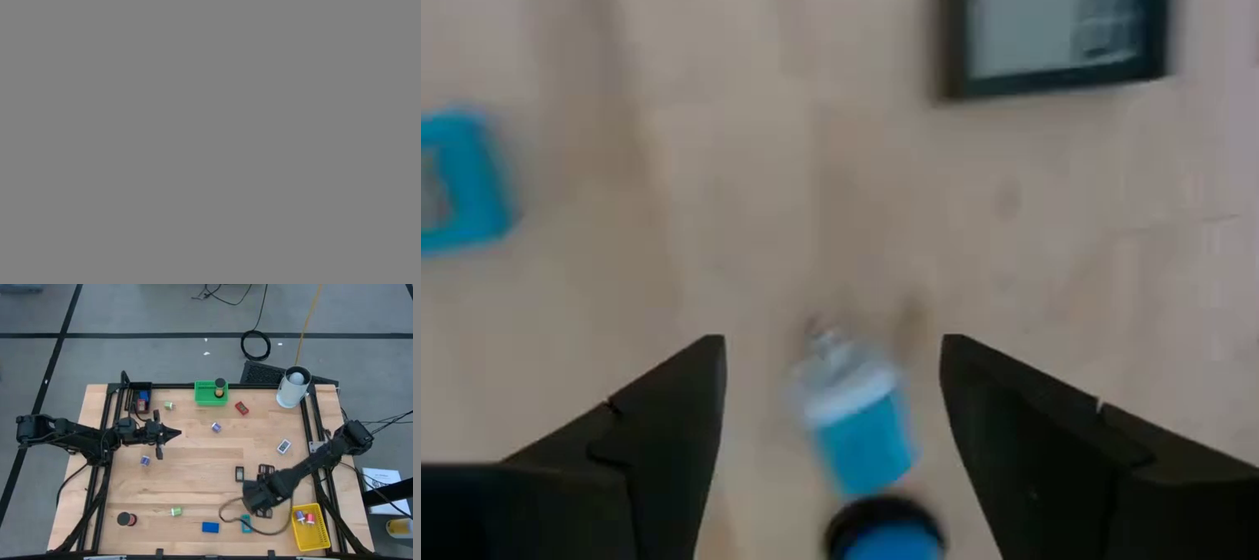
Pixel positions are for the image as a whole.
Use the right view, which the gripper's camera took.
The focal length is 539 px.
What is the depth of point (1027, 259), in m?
0.174
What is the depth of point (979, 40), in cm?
14.2
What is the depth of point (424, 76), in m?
0.142
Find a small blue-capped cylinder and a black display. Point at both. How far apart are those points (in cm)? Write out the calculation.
Small blue-capped cylinder: pixel (853, 419), depth ≈ 15.1 cm
Black display: pixel (1052, 31), depth ≈ 14.4 cm
Difference in the image plane ≈ 11.9 cm
Depth difference = 15.1 - 14.4 = 0.7 cm
Straight-line distance = √(difference in the image plane² + depth difference²) = √(11.9² + 0.7²) = 11.9 cm
